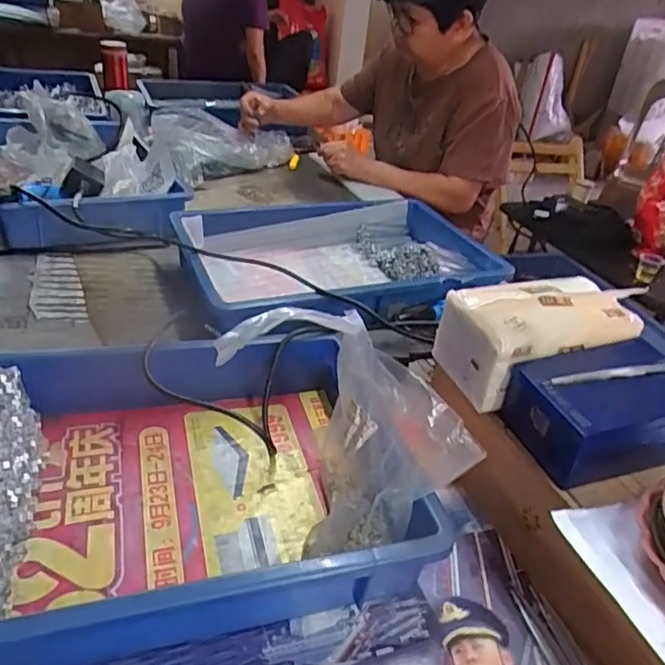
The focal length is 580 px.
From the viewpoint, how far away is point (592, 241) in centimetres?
148.0

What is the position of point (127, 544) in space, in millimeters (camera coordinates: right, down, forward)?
(-165, 171, 467)

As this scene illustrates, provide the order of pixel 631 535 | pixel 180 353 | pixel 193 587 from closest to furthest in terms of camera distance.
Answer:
pixel 193 587
pixel 631 535
pixel 180 353

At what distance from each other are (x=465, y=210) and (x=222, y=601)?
0.973 meters

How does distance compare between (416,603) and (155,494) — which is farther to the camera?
(155,494)

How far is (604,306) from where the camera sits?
512 mm

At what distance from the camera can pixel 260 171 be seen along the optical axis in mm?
1247

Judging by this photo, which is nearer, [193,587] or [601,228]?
[193,587]

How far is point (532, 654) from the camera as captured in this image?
439 millimetres

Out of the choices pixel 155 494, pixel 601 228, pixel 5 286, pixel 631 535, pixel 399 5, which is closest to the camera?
pixel 631 535

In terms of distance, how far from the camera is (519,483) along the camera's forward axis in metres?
0.489

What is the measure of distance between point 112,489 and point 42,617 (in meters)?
0.172

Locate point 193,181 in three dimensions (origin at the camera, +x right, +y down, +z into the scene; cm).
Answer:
(-26.4, -28.7, 110.1)

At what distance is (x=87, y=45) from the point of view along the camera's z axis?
203.0 cm

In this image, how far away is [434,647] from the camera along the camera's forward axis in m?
0.434

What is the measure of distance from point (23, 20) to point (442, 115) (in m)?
1.647

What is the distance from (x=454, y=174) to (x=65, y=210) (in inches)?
29.66

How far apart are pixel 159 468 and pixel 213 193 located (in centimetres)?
69.5

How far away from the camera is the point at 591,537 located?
412mm

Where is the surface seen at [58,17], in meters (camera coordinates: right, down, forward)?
(-0.958, -1.100, 2.030)

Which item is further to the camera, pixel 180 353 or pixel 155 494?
pixel 180 353

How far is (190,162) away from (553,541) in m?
0.946

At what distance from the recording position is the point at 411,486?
0.447 m
